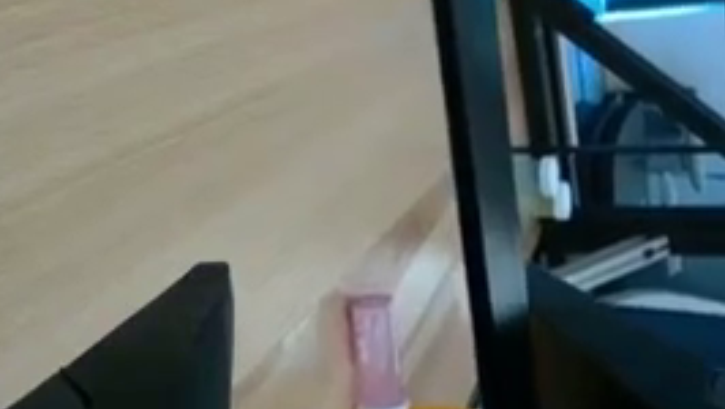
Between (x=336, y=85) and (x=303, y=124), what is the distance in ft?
0.140

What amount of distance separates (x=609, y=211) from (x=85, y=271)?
62.5 centimetres

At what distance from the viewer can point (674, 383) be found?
76 mm

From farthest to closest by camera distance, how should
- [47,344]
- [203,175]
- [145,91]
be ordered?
1. [203,175]
2. [145,91]
3. [47,344]

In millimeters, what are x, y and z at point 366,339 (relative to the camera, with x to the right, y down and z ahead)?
(1, 70, 474)

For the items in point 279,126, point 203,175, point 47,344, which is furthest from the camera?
point 279,126

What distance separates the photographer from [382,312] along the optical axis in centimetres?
47.7

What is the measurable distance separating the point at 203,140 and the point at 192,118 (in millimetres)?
12

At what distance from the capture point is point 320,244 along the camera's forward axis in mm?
440

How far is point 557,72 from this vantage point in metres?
0.795

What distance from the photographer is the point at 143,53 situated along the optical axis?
0.313 meters

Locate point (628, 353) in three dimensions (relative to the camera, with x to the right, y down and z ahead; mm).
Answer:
(23, 13, 81)

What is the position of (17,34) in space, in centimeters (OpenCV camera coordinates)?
(-10.5, -5.2, 25.7)

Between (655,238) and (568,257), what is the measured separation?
7.7 centimetres

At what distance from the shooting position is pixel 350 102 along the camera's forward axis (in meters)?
0.470

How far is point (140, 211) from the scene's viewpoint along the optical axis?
1.029 feet

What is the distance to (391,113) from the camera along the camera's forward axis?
521mm

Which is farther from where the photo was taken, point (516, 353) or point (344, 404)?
point (344, 404)

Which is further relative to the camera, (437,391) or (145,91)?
(437,391)

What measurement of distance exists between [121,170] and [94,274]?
1.48 inches

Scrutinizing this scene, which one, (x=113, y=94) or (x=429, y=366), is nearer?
(x=113, y=94)

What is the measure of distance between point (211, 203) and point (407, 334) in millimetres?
225

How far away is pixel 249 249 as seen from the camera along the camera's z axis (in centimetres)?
38.1
